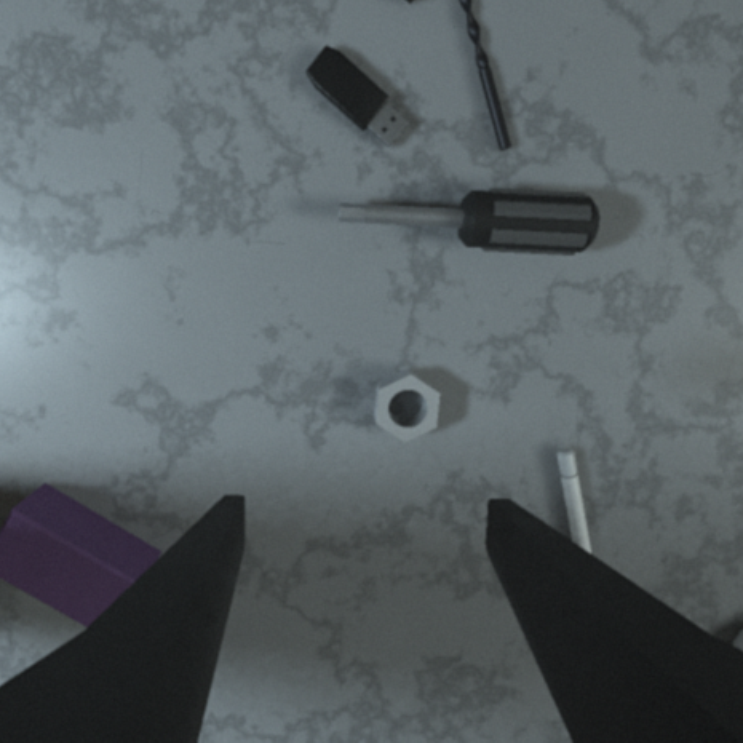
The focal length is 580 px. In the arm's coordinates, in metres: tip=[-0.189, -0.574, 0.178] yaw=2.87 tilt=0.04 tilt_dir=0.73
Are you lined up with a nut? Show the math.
Nut: pixel (416, 421)
Where the gripper would land: (354, 384)
Offset right in the image ≈ 0.028 m
Offset up in the image ≈ -0.013 m
Image right, in the arm's axes = (cos(yaw), sin(yaw)) = (cos(2.87), sin(2.87)) = (-0.963, 0.268)
Image up, in the arm's axes = (-sin(yaw), cos(yaw)) = (-0.268, -0.963)
Move = offset right × image right + offset up × image up = 0.028 × (-0.963, 0.268) + (-0.013) × (-0.268, -0.963) = (-0.023, 0.020) m
New position = tip + move = (-0.189, -0.574) + (-0.023, 0.020) = (-0.212, -0.554) m
Length of the move = √((-0.023)² + 0.020²) = 0.030 m
Lined up (within 0.02 m)? 0.030 ≥ 0.02, so no
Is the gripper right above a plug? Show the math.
Plug: pixel (355, 95)
Where the gripper would land: (354, 384)
Offset right in the image ≈ -0.003 m
Offset up in the image ≈ 0.119 m
Image right, in the arm's axes = (cos(yaw), sin(yaw)) = (cos(2.87), sin(2.87)) = (-0.963, 0.268)
Image up, in the arm's axes = (-sin(yaw), cos(yaw)) = (-0.268, -0.963)
Move = offset right × image right + offset up × image up = -0.003 × (-0.963, 0.268) + 0.119 × (-0.268, -0.963) = (-0.029, -0.115) m
New position = tip + move = (-0.189, -0.574) + (-0.029, -0.115) = (-0.218, -0.689) m
Length of the move = √((-0.029)² + (-0.115)²) = 0.119 m
Lined up (within 0.02 m)? 0.119 ≥ 0.02, so no
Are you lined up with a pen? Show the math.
Pen: pixel (572, 497)
Where the gripper would land: (354, 384)
Offset right in the image ≈ 0.098 m
Offset up in the image ≈ -0.047 m
Image right, in the arm's axes = (cos(yaw), sin(yaw)) = (cos(2.87), sin(2.87)) = (-0.963, 0.268)
Image up, in the arm's axes = (-sin(yaw), cos(yaw)) = (-0.268, -0.963)
Move = offset right × image right + offset up × image up = 0.098 × (-0.963, 0.268) + (-0.047) × (-0.268, -0.963) = (-0.082, 0.072) m
New position = tip + move = (-0.189, -0.574) + (-0.082, 0.072) = (-0.271, -0.502) m
Length of the move = √((-0.082)² + 0.072²) = 0.109 m
Lined up (within 0.02 m)? 0.109 ≥ 0.02, so no
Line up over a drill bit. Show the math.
Drill bit: pixel (484, 69)
Where the gripper would land: (354, 384)
Offset right in the image ≈ 0.048 m
Offset up in the image ≈ 0.130 m
Image right, in the arm's axes = (cos(yaw), sin(yaw)) = (cos(2.87), sin(2.87)) = (-0.963, 0.268)
Image up, in the arm's axes = (-sin(yaw), cos(yaw)) = (-0.268, -0.963)
Move = offset right × image right + offset up × image up = 0.048 × (-0.963, 0.268) + 0.130 × (-0.268, -0.963) = (-0.081, -0.112) m
New position = tip + move = (-0.189, -0.574) + (-0.081, -0.112) = (-0.270, -0.686) m
Length of the move = √((-0.081)² + (-0.112)²) = 0.138 m
Lined up to begin with (within 0.02 m)? 0.138 ≥ 0.02, so no
